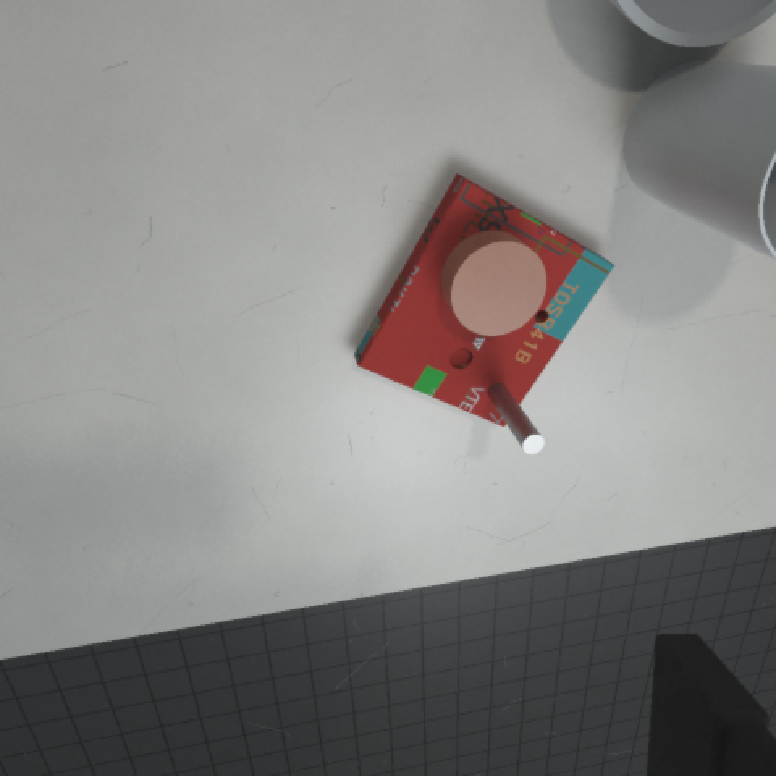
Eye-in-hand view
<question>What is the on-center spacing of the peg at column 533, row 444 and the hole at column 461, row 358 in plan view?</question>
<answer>roughly 21 mm</answer>
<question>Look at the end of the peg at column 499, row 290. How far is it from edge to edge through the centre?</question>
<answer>roughly 32 mm</answer>
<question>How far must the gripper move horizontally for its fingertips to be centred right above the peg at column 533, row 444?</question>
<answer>roughly 86 mm</answer>
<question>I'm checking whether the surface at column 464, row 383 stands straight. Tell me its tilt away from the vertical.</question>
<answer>roughly 90 degrees</answer>
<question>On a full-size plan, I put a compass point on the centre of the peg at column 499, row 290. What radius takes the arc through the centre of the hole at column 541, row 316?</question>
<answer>roughly 27 mm</answer>
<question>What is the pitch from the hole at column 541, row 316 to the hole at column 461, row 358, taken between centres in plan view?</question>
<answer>roughly 32 mm</answer>
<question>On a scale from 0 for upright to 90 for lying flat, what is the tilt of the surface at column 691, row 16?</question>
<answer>roughly 16 degrees</answer>
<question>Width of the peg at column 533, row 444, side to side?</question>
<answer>roughly 7 mm</answer>
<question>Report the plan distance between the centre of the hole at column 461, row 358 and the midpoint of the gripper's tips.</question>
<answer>roughly 67 mm</answer>
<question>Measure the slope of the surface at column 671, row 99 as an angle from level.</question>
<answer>roughly 88 degrees</answer>
